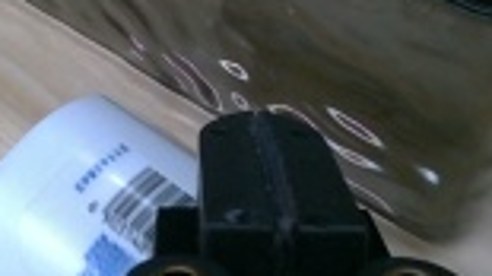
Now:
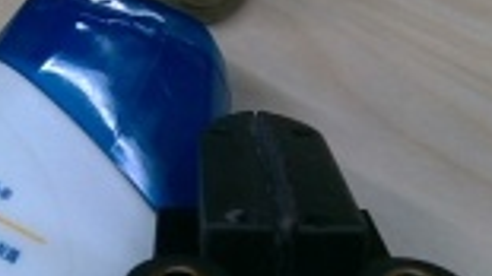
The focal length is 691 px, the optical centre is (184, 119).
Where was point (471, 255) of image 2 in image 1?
out of view
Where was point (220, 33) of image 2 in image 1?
[447, 252]
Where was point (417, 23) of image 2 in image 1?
out of view
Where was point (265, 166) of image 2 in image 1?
on the gripper
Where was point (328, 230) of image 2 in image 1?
on the gripper
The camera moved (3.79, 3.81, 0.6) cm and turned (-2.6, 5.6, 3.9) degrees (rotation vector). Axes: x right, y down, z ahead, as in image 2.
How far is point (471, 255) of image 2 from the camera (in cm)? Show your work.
Same point in image 1: out of view, so can't triangulate
Estimated depth: about 12.2 cm
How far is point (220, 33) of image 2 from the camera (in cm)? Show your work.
Same point in image 1: (447, 252)
Lens distortion: small
With the camera's turn undone = (447, 252) rotated by (2.6, -5.6, -3.9) degrees = (378, 201)
Parallax in y = 201 - 33 = 168 px
Pixels from centre = 201 - 119 = 82 px
Depth = (focal length * move down - pixels from centre * move ahead) / parallax = (691 * 3.81 - 82 * 0.6) / 168 = (2632.71 - 49.2) / 168 = 2583.51 / 168 = 15.4 cm
